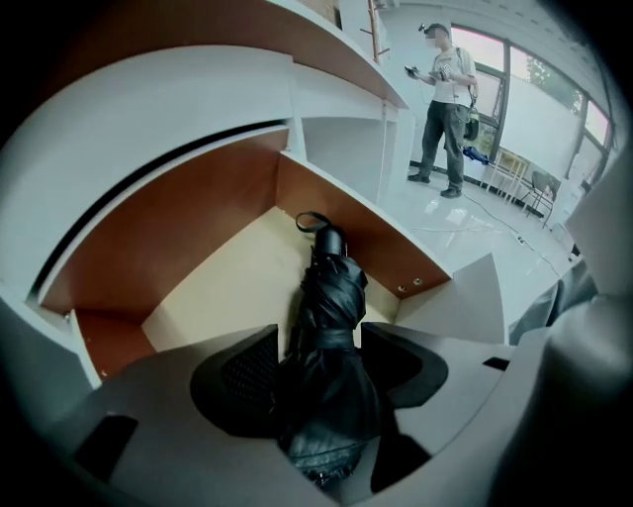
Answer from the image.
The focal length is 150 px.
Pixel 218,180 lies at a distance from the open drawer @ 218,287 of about 4.7 inches.
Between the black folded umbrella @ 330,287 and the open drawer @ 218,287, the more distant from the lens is the open drawer.
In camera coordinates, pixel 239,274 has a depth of 6.8 inches.
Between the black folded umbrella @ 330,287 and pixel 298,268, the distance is 3.1 inches.
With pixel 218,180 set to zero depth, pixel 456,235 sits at 36.0 inches.
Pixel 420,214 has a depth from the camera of 44.2 inches.
